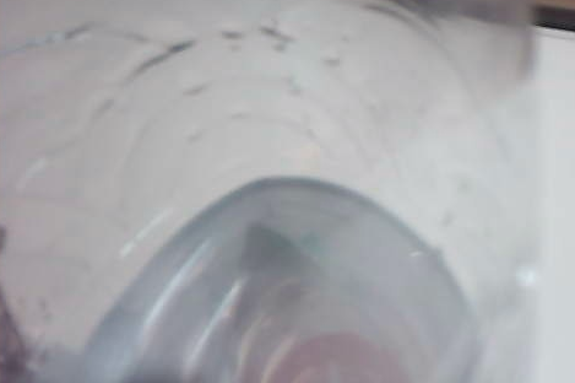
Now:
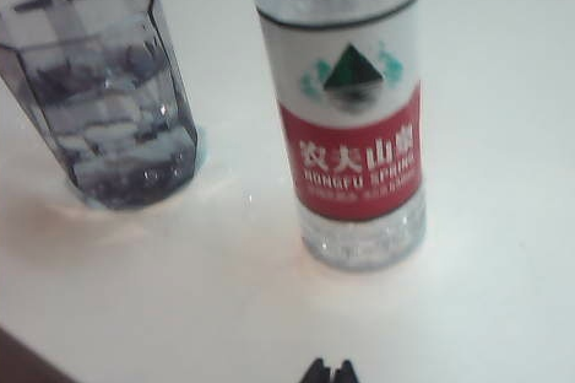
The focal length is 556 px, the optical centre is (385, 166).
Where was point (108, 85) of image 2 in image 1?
out of view
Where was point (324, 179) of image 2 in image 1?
out of view
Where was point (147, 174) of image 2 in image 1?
out of view
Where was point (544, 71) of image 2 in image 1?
out of view
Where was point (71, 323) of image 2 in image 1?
out of view
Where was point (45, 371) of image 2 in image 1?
out of view
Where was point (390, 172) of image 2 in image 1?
out of view
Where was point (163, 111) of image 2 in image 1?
out of view
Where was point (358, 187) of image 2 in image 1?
out of view
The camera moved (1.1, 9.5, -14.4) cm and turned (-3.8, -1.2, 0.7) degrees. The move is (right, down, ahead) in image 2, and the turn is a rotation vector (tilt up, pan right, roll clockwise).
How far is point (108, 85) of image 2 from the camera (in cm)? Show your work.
In image 1: out of view, so can't triangulate
Estimated depth ≈ 26.5 cm
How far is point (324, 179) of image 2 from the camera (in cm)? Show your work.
In image 1: out of view, so can't triangulate
Estimated depth ≈ 21.4 cm
